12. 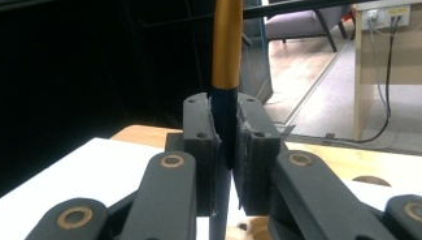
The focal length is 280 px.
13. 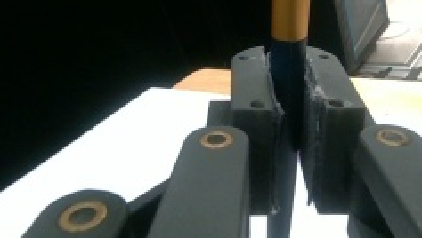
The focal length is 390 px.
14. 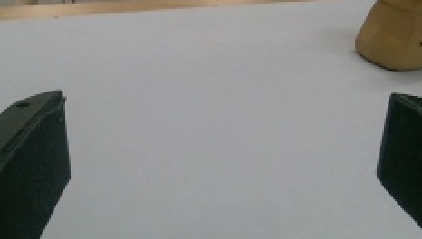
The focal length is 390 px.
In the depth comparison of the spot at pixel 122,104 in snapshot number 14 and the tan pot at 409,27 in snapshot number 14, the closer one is the spot at pixel 122,104 in snapshot number 14.
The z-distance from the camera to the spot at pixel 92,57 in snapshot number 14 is 33.0 centimetres.
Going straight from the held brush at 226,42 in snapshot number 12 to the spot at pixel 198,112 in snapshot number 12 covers 2.6 centimetres.
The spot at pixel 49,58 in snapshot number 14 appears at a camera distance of 31.5 centimetres.
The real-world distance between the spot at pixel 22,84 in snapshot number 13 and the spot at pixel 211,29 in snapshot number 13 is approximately 69.7 centimetres.
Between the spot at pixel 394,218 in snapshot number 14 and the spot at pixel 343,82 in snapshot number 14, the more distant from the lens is the spot at pixel 343,82 in snapshot number 14.
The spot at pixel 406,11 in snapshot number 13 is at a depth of 222.1 centimetres.
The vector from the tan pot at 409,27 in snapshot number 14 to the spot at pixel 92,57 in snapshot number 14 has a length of 29.4 centimetres.
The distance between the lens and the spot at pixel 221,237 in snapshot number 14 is 19.4 centimetres.
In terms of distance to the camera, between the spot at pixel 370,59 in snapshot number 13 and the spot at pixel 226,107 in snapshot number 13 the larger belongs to the spot at pixel 370,59 in snapshot number 13.
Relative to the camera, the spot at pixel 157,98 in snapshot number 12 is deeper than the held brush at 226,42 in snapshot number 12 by 148.1 centimetres.
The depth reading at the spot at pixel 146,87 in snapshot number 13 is 146.7 centimetres.
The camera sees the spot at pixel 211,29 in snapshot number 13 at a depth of 152.1 centimetres.
